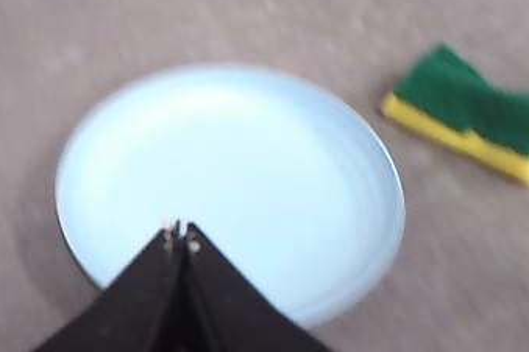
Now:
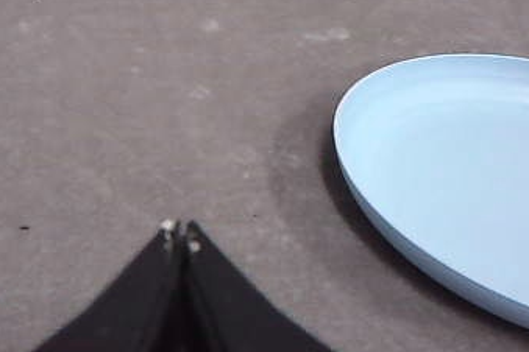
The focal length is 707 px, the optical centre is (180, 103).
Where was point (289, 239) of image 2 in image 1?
[34, 301]
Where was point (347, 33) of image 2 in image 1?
[79, 52]
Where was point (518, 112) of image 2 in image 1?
[213, 116]
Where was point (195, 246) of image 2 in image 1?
on the gripper
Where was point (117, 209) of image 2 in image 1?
out of view
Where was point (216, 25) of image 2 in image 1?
out of view
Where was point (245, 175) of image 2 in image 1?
out of view
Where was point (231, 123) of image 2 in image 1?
out of view
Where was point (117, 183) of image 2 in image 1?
out of view
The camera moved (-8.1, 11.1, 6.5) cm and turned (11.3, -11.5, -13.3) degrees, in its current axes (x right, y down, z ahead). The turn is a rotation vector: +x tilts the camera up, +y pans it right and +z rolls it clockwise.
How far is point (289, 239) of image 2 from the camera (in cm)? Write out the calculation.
In image 1: (34, 301)
Lens distortion: small
With the camera's turn undone = (34, 301) rotated by (-11.3, 11.5, 13.3) degrees = (112, 428)
Disparity in y = 428 - 239 = 189 px
Pixels from centre = 428 - 103 = 325 px
Depth = (focal length * move down - pixels from centre * move ahead) / disparity = (707 * 11.1 - 325 * 6.5) / 189 = (7847.7 - 2112.5) / 189 = 5735.2 / 189 = 30.3 cm
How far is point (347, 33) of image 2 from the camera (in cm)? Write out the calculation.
In image 1: (79, 52)
Lens distortion: small
With the camera's turn undone = (79, 52) rotated by (-11.3, 11.5, 13.3) degrees = (219, 186)
Disparity in y = 186 - 33 = 153 px
Pixels from centre = 186 - 103 = 83 px
Depth = (focal length * move down - pixels from centre * move ahead) / disparity = (707 * 11.1 - 83 * 6.5) / 153 = (7847.7 - 539.5) / 153 = 7308.2 / 153 = 47.8 cm
